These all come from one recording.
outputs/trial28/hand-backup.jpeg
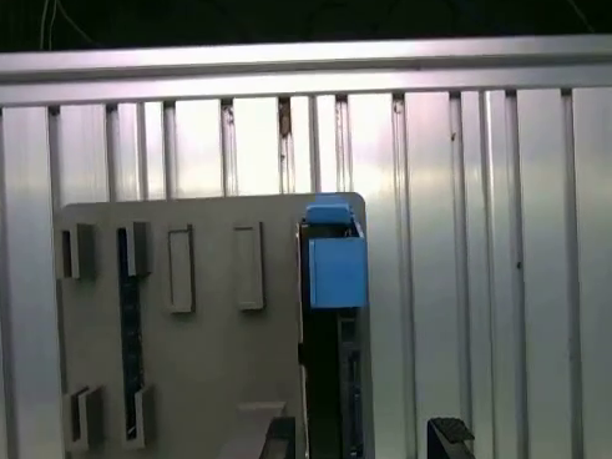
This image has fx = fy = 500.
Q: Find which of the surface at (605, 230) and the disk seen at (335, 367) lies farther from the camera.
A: The surface at (605, 230)
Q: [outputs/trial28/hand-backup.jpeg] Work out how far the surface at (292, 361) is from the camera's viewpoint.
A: About 335 mm
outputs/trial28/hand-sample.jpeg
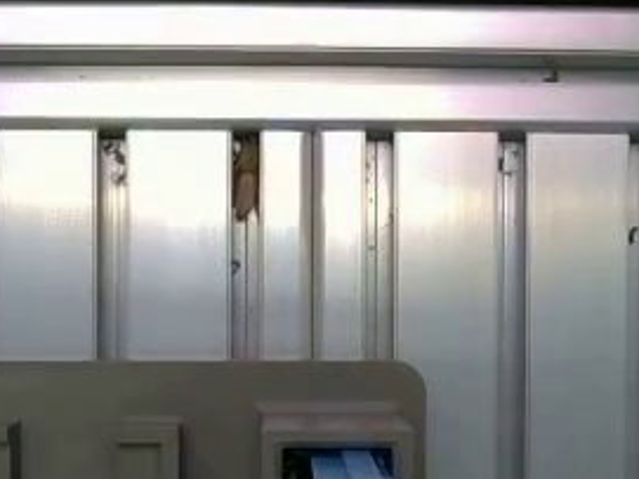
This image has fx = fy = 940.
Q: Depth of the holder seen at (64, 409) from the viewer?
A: About 266 mm
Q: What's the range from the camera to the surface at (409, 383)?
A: About 274 mm
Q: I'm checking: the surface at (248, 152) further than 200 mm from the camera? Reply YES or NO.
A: YES
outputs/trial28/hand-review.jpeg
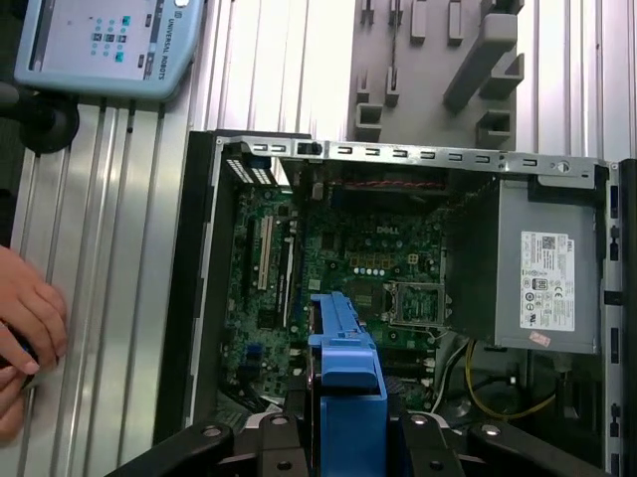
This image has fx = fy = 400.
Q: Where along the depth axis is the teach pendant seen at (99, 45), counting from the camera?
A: About 497 mm
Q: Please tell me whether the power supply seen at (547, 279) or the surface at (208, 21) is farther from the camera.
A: The surface at (208, 21)
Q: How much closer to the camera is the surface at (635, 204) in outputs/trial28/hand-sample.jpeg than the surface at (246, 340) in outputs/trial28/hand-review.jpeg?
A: 165 mm
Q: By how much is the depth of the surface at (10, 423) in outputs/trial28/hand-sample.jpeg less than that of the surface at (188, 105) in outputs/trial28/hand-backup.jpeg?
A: 91 mm
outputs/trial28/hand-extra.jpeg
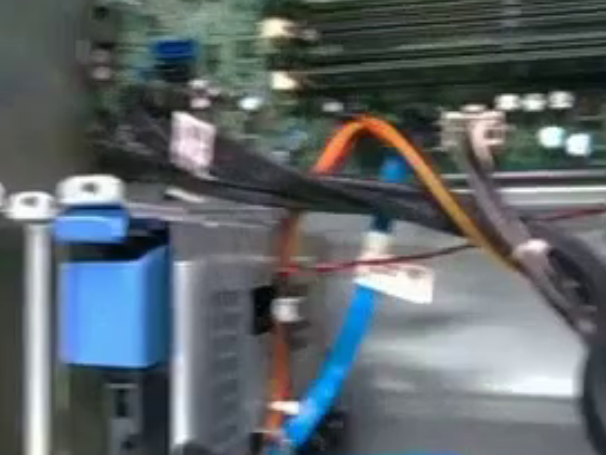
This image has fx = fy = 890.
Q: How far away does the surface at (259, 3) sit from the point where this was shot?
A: About 358 mm
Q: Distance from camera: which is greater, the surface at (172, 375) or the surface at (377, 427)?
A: The surface at (377, 427)
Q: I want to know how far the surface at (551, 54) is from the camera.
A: About 319 mm
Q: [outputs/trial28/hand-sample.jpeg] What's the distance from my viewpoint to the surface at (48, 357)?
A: About 275 mm
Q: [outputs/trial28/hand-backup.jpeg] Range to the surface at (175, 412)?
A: About 338 mm
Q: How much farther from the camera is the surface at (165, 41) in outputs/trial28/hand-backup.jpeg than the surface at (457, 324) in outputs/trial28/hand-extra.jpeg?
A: 864 mm
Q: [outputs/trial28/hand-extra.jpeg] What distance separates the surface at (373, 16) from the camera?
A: About 341 mm
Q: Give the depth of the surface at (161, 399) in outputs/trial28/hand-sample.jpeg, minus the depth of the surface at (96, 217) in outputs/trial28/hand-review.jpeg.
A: -233 mm
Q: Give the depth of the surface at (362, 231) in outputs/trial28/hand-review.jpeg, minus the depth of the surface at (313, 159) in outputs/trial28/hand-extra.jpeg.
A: 119 mm
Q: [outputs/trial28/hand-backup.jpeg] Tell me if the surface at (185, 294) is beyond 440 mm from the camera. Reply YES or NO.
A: NO
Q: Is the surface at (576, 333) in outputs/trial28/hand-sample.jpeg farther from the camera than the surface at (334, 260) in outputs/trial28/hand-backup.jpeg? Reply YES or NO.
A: YES
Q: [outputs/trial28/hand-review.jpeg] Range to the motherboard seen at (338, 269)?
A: About 462 mm
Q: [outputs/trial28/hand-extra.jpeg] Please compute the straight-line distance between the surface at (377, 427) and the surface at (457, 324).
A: About 53 mm
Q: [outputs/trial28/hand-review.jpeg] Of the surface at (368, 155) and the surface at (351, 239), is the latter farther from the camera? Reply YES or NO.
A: YES
